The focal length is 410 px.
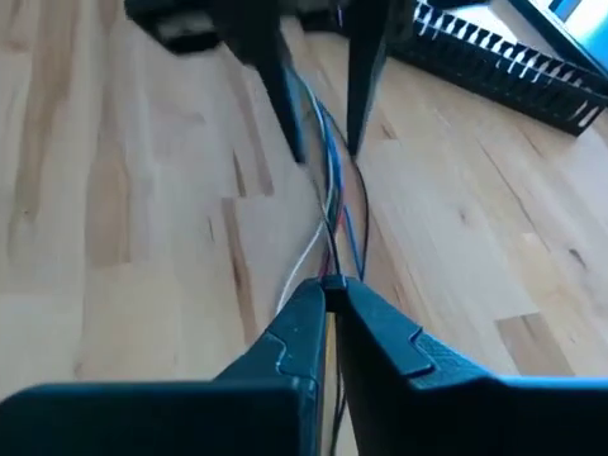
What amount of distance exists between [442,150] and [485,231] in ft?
0.30

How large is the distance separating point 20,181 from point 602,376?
0.42 m

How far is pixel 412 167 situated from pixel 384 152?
2.8 cm

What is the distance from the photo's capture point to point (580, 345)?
0.958 ft

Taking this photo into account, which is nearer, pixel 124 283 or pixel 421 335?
pixel 421 335

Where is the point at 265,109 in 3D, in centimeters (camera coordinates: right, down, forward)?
(-3.5, -10.6, 36.7)

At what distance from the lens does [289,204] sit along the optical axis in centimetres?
30.9

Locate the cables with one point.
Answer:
[333,203]

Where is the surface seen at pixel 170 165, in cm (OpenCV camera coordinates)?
(-10.1, -4.7, 30.8)

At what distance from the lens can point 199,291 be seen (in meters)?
0.25

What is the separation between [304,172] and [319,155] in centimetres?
2.6

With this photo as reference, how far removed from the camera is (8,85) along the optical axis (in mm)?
321

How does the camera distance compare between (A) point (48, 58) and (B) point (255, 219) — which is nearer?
(B) point (255, 219)

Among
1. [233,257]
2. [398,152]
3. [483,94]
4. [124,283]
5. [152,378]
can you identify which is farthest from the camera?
[483,94]

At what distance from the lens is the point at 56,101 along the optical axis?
32.1cm

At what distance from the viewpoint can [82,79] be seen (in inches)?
13.47

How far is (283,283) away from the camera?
0.883ft

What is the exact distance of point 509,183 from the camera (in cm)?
38.1
